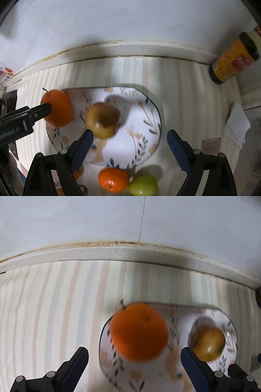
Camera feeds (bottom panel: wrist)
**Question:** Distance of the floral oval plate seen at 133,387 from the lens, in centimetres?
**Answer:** Roughly 19.1cm from the viewpoint.

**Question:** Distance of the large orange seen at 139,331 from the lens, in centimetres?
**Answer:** Roughly 14.8cm from the viewpoint.

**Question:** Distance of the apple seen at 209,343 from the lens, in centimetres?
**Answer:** Roughly 16.2cm from the viewpoint.

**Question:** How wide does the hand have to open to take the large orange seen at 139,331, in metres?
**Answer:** The large orange seen at 139,331: about 0.074m.

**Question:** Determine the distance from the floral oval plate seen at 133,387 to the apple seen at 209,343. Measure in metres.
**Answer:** ~0.144m

